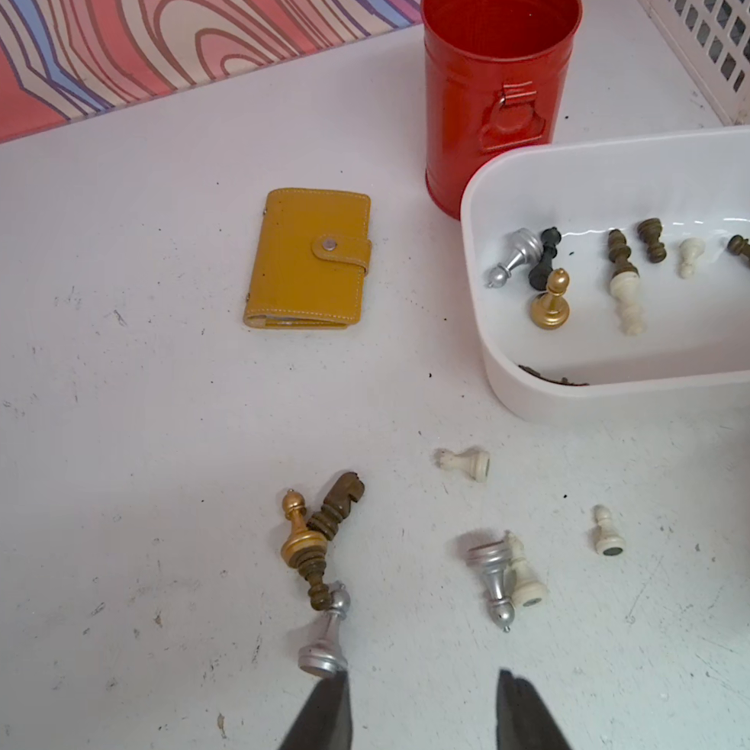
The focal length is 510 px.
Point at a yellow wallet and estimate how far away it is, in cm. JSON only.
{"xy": [310, 260], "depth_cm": 35.5}
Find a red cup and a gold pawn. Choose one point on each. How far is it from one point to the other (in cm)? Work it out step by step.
Red cup: pixel (500, 87), depth ≈ 29.4 cm
Gold pawn: pixel (300, 537), depth ≈ 27.3 cm
Gap in the image plane ≈ 26.2 cm
Depth gap = 29.4 - 27.3 = 2.1 cm
Distance = √(gap in the image plane² + depth gap²) = √(26.2² + 2.1²) = 26.3 cm
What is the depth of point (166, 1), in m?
0.43
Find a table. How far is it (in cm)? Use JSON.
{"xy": [1, 442], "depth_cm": 32.7}
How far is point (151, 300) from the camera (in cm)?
36.6
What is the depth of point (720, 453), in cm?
30.6
